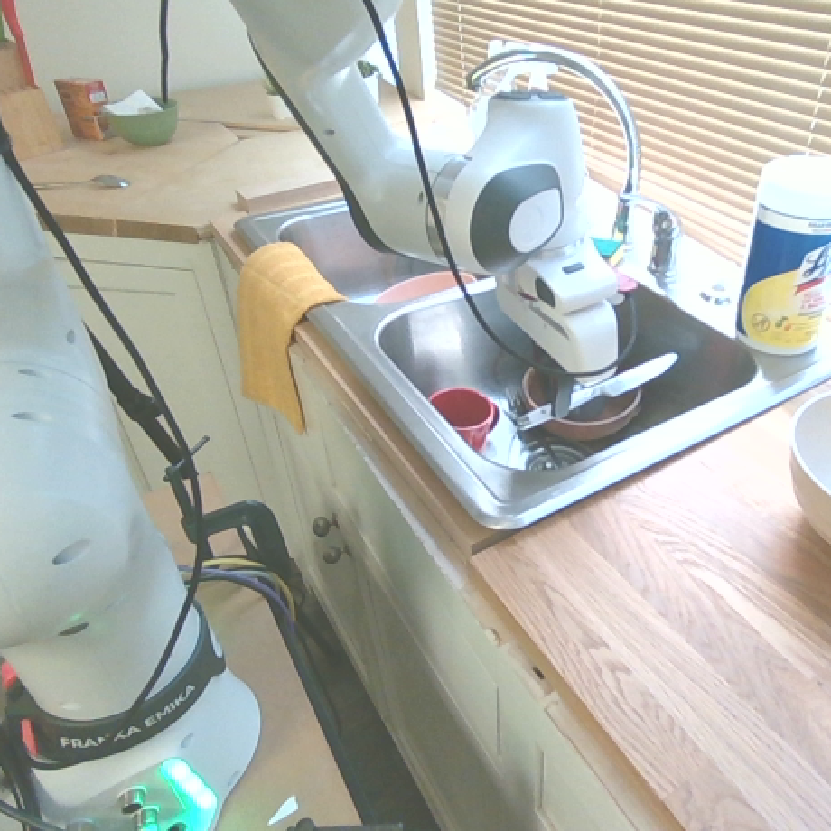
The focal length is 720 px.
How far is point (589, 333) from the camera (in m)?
0.660
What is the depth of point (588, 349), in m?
0.665
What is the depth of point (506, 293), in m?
0.800
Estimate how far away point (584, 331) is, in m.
0.658
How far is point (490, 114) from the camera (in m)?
0.603
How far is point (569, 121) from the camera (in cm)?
61.0
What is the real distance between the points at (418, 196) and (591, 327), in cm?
19.3
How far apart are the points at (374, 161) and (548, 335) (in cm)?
23.8
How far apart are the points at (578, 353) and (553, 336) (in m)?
0.060
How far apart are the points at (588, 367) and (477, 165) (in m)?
0.210
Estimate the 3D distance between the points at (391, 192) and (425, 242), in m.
0.053
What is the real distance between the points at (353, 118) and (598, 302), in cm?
25.8
